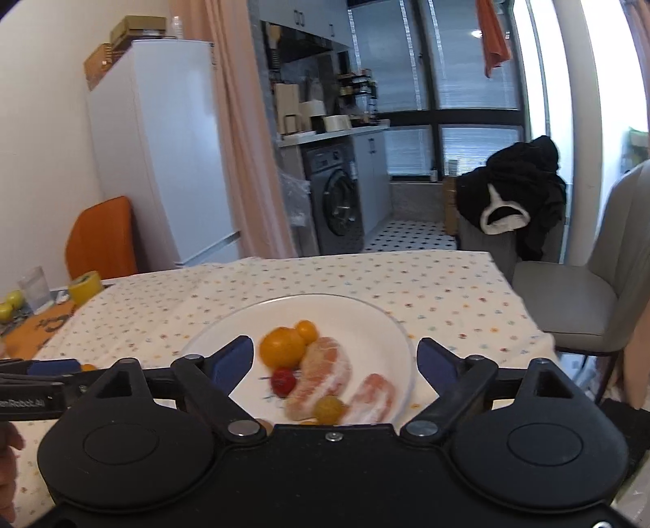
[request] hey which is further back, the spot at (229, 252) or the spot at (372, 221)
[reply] Of the spot at (229, 252) and the spot at (372, 221), the more remote from the camera is the spot at (372, 221).
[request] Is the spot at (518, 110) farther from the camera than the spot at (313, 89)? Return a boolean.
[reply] False
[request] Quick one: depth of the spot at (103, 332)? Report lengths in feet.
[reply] The spot at (103, 332) lies at roughly 1.2 ft from the camera.
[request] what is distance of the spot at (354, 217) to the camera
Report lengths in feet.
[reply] The distance from the camera to the spot at (354, 217) is 6.9 ft.
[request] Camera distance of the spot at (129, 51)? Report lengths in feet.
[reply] The spot at (129, 51) appears at a camera distance of 2.2 ft.
